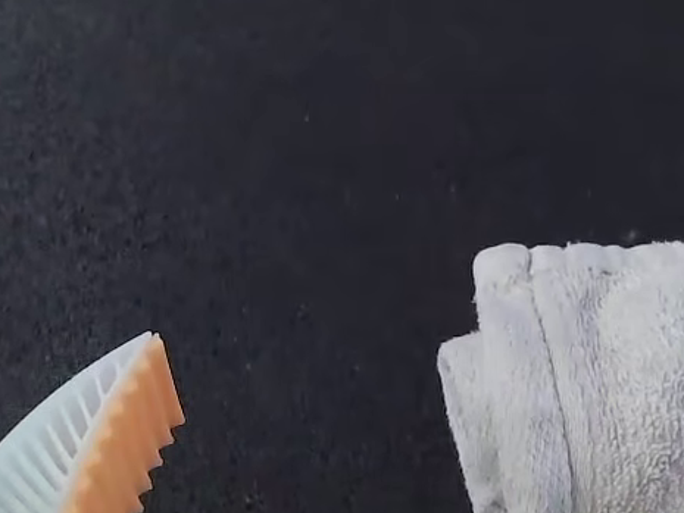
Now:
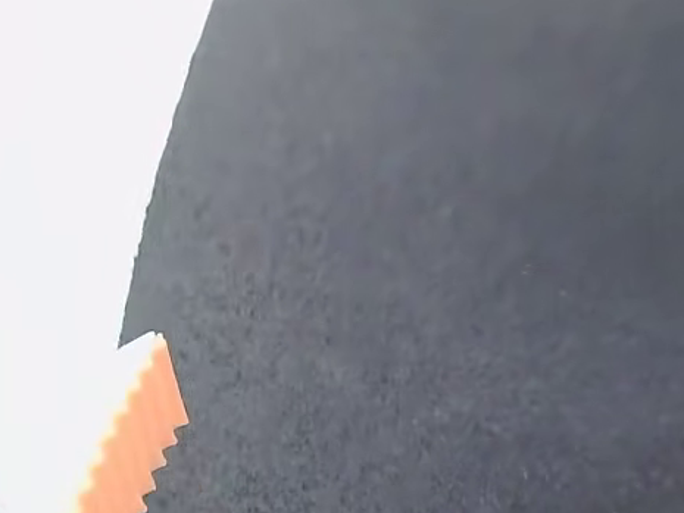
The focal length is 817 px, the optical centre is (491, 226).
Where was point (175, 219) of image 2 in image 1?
out of view
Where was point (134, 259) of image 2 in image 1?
out of view
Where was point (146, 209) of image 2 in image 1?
out of view
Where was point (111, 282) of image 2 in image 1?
out of view
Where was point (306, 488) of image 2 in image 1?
[36, 166]
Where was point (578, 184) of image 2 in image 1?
out of view
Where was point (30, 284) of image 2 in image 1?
out of view
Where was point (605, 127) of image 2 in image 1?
out of view
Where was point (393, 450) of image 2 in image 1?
[142, 106]
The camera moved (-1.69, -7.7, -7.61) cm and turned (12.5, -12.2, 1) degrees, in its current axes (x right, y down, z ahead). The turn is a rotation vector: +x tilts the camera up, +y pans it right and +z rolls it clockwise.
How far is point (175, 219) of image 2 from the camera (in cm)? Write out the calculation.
Match in image 1: out of view, so can't triangulate
Depth ≈ 43.0 cm
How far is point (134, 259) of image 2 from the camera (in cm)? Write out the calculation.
Match in image 1: out of view, so can't triangulate
Depth ≈ 41.6 cm
